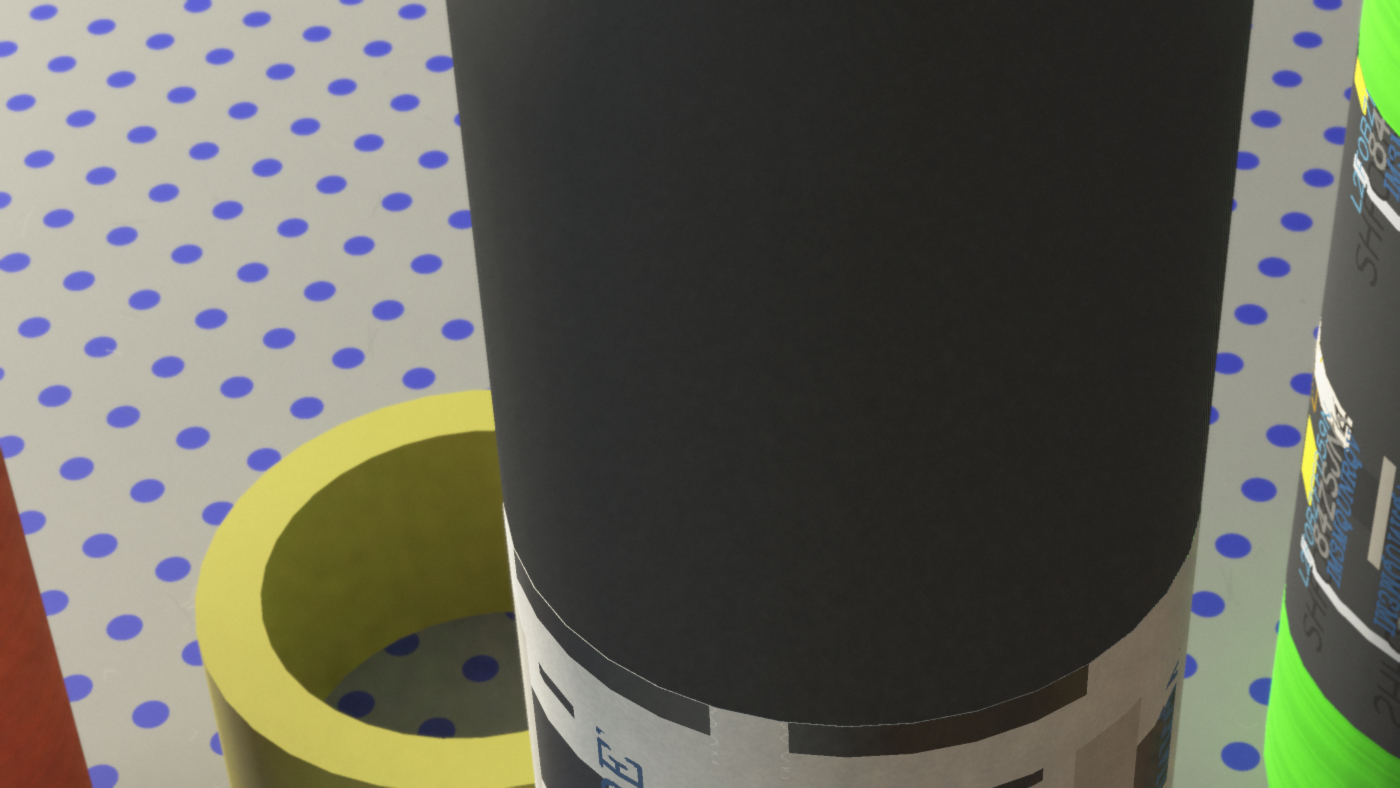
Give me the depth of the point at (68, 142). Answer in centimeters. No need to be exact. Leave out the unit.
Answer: 69
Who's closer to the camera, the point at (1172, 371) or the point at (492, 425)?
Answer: point at (1172, 371)
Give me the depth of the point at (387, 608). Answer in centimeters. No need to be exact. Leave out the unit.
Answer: 55
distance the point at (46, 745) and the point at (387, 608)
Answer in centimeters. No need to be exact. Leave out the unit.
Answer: 10
